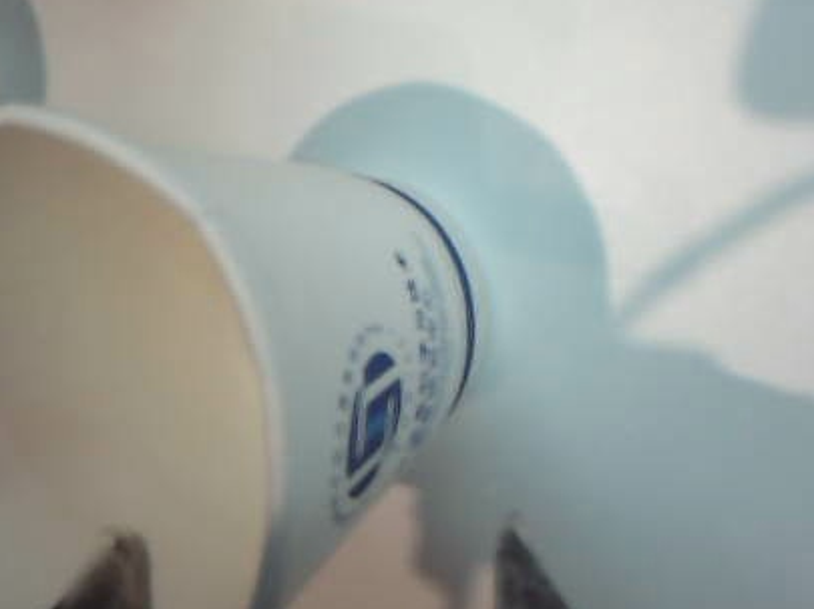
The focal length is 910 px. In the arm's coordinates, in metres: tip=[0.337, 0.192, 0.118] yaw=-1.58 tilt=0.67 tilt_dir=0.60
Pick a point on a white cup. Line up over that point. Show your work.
White cup: pixel (93, 338)
Going straight down, the gripper lands at: (328, 533)
Error right in the image ≈ -0.058 m
Error up in the image ≈ 0.010 m
Image right, in the arm's axes = (cos(yaw), sin(yaw)) = (cos(-1.58), sin(-1.58)) = (-0.009, -1.000)
Image up, in the arm's axes = (-sin(yaw), cos(yaw)) = (1.000, -0.009)
Move = error right × image right + error up × image up = -0.058 × (-0.009, -1.000) + 0.010 × (1.000, -0.009) = (0.011, 0.058) m
Goal = tip + move = (0.337, 0.192) + (0.011, 0.058) = (0.348, 0.250) m
Distance to move = √(0.011² + 0.058²) = 0.059 m
Lined up already (within 0.02 m)? 0.059 ≥ 0.02, so no
